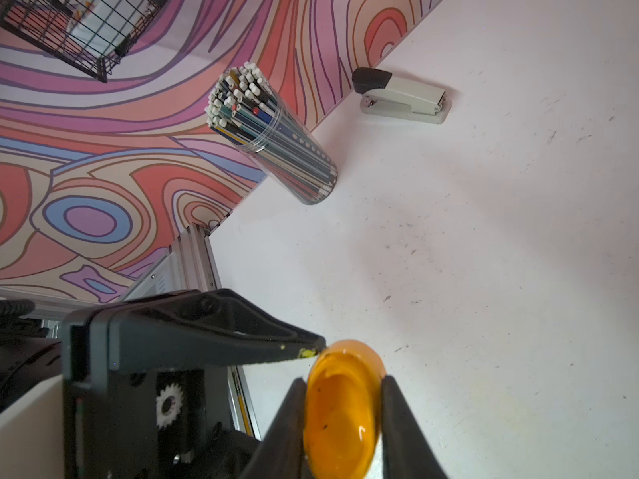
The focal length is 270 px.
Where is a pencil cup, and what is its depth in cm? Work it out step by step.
Pixel: (286, 152)
Edge pixels: (271, 176), (308, 132)
Apparent size = √((308 − 271)² + (176 − 132)²) = 57 px
Real size ≈ 7.9 cm
Distance = focal length × real size ÷ apparent size = 270 × 7.9 ÷ 57 = 37.4 cm
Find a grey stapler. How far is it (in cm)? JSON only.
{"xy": [395, 97], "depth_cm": 39.4}
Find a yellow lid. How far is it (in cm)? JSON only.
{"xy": [342, 421], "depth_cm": 9.1}
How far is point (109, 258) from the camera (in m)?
0.56
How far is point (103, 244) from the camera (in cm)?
53.1
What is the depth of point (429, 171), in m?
0.36
